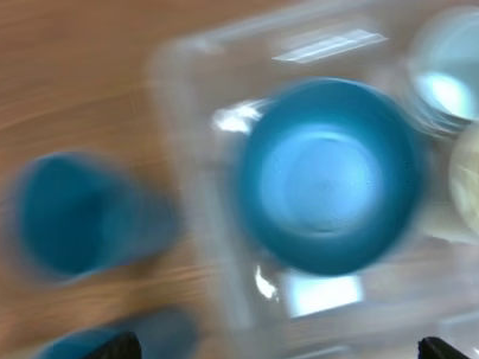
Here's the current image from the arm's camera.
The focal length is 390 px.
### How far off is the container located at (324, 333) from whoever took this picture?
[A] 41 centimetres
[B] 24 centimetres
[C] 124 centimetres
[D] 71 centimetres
A

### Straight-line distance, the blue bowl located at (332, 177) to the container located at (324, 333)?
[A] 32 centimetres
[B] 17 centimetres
B

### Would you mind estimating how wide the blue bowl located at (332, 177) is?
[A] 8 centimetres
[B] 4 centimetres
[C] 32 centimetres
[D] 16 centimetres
D

